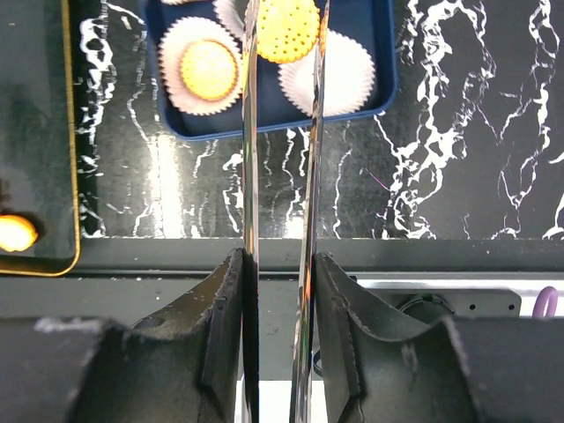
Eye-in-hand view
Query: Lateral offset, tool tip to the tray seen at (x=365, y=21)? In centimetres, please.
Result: 7.3 cm to the right.
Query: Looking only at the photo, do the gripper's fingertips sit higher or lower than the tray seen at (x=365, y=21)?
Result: Lower.
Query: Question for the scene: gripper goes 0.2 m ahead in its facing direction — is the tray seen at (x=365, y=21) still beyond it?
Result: Yep.
